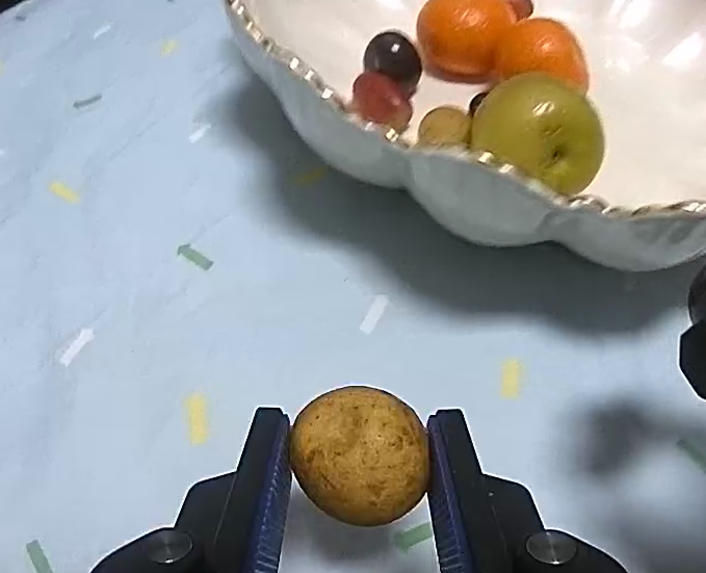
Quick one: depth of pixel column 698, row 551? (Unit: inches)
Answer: Approximately 6.0 inches
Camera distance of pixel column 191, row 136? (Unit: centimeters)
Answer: Approximately 25.6 centimeters
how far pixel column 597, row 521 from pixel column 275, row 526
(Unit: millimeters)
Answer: Approximately 106 millimeters
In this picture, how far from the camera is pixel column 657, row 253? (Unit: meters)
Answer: Approximately 0.172 meters
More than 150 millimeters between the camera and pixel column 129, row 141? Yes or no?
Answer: Yes
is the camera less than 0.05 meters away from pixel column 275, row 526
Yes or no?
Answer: No
